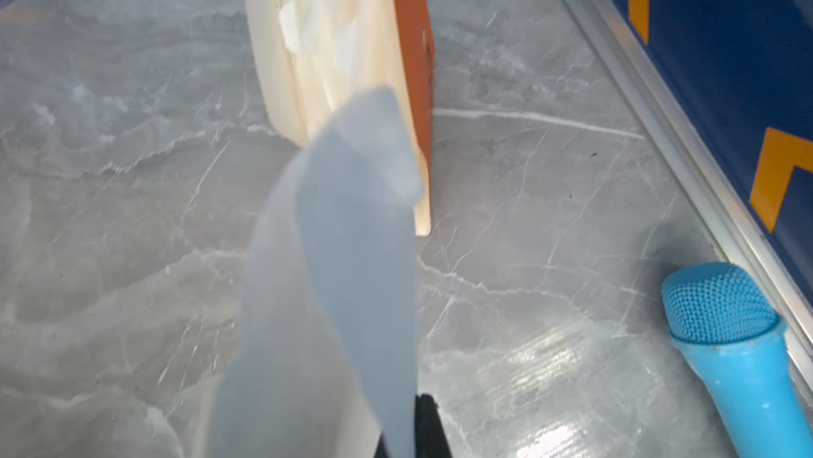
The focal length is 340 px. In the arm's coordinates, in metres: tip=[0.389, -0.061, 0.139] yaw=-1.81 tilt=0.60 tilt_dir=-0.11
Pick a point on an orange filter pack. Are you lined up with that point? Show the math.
Orange filter pack: pixel (346, 35)
Where the gripper would land, going straight down: (432, 329)
Error right in the picture ~ -0.027 m
Error up in the picture ~ 0.121 m
Picture right, in the arm's axes = (cos(yaw), sin(yaw)) = (cos(-1.81), sin(-1.81)) = (-0.237, -0.972)
Picture up, in the arm's axes = (-sin(yaw), cos(yaw)) = (0.972, -0.237)
Move = error right * picture right + error up * picture up = -0.027 * (-0.237, -0.972) + 0.121 * (0.972, -0.237) = (0.124, -0.002) m
Target = tip + move = (0.389, -0.061) + (0.124, -0.002) = (0.513, -0.063) m
Distance to move = sqrt(0.124**2 + (-0.002)**2) = 0.124 m
Lined up (within 0.02 m)? 0.124 >= 0.02, so no
